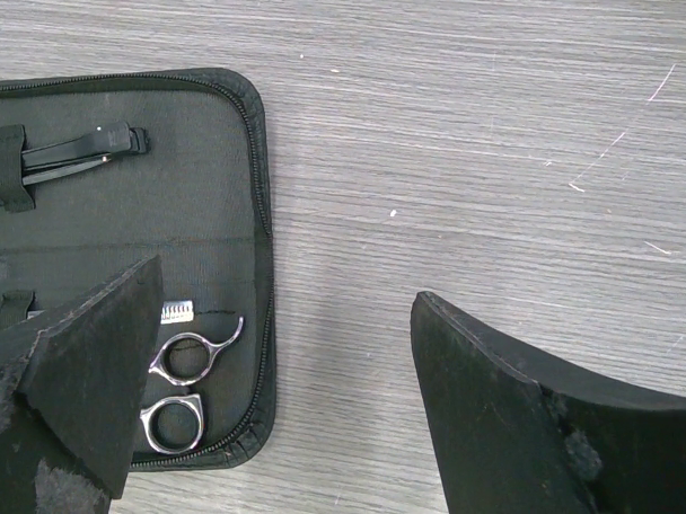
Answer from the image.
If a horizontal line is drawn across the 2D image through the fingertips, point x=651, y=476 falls below it.
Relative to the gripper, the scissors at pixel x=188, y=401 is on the left.
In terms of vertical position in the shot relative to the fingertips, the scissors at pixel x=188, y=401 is further down.
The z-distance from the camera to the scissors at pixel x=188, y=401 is 8.8in.
